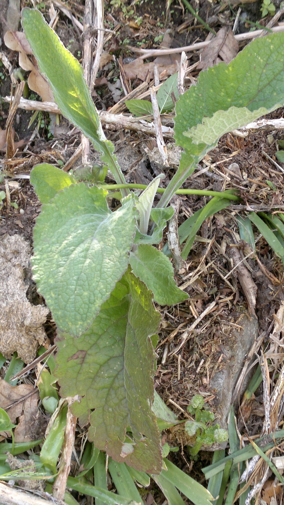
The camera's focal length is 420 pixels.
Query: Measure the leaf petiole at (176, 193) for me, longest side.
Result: 8.4 centimeters
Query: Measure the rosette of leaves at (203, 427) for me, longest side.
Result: 2.9 centimeters
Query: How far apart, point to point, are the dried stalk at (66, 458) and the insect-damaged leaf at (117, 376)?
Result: 5.3 centimeters
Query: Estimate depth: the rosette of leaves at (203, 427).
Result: 23.1 centimeters
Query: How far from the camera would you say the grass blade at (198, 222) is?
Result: 25.0 centimeters
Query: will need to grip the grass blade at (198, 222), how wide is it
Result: 0.8 centimeters
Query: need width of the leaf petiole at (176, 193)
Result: 0.3 centimeters
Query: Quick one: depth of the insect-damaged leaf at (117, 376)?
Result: 21.0 centimeters
